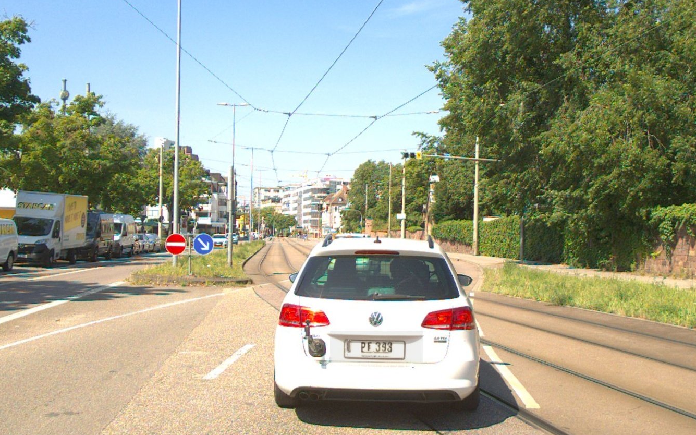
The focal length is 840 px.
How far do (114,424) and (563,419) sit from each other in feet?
11.9

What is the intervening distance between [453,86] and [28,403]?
35849 millimetres

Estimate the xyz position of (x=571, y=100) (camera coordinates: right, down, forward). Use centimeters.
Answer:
(958, -478, 3613)

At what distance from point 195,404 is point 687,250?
26.7m

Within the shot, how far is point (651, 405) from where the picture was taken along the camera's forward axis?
7.41 metres

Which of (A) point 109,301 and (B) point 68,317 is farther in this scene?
(A) point 109,301

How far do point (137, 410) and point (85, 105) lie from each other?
47.6 metres

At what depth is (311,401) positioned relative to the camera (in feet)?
19.8

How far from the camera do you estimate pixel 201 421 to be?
6827mm

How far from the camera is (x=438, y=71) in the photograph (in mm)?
42692

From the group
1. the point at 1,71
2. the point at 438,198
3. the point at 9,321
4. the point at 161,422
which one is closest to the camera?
the point at 161,422

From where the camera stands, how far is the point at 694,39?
30.5m

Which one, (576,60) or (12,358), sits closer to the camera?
(12,358)

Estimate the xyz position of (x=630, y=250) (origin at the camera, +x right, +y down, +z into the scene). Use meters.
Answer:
(11.74, 1.31, 35.02)

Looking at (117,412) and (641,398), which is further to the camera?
(641,398)

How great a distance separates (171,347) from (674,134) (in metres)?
25.9

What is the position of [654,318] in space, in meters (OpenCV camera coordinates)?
(5.43, 1.71, 14.88)

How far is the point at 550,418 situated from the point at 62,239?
33991mm

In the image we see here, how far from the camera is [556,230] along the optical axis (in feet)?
143

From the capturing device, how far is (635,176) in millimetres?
31183

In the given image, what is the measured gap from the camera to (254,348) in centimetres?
1094

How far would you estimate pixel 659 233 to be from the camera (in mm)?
30566

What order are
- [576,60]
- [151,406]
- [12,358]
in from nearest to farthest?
[151,406] → [12,358] → [576,60]
